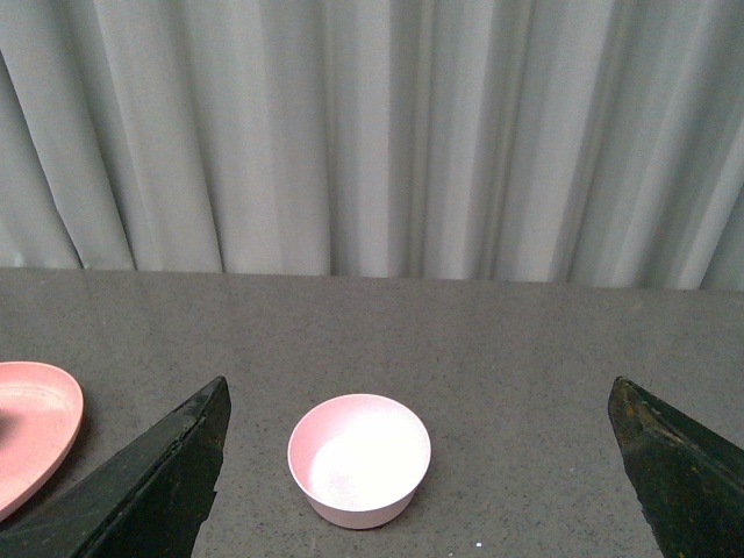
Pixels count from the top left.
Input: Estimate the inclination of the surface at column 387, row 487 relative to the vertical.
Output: roughly 84 degrees
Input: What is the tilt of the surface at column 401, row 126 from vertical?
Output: roughly 0 degrees
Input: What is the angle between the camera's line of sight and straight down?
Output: roughly 60 degrees
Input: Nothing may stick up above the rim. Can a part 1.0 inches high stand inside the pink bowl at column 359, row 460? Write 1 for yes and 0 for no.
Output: 1
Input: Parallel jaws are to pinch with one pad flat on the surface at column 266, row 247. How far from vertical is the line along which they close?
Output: roughly 88 degrees
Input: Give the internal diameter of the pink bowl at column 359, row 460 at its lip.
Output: roughly 4.6 inches
